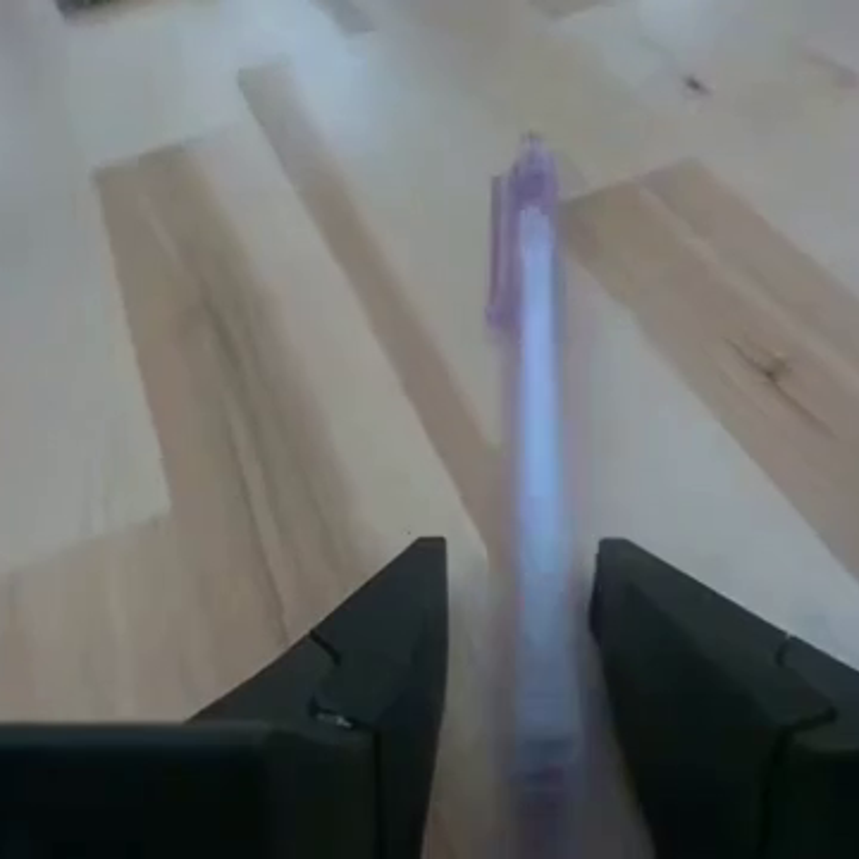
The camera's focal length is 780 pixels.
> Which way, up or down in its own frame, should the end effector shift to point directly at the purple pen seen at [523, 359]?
Up.
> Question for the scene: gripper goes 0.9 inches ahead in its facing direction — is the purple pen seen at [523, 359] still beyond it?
Yes.
